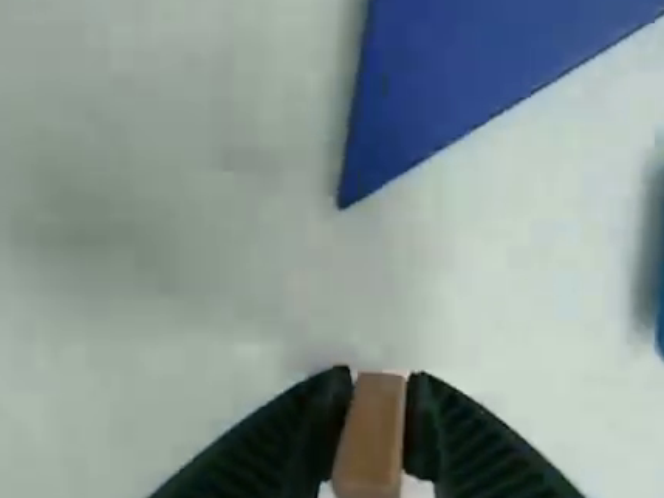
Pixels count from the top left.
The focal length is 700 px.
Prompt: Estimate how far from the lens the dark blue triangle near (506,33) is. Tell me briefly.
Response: The camera is 0.111 m from the dark blue triangle near (506,33).

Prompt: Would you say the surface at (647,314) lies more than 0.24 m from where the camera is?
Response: No

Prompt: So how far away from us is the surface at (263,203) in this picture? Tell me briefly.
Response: 0.127 m, roughly.

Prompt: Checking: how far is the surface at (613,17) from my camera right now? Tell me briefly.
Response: 0.108 m from the camera.

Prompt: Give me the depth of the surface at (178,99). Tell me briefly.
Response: Its depth is about 0.122 m.

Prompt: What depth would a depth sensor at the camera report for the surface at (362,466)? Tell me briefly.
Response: That's 0.111 m.

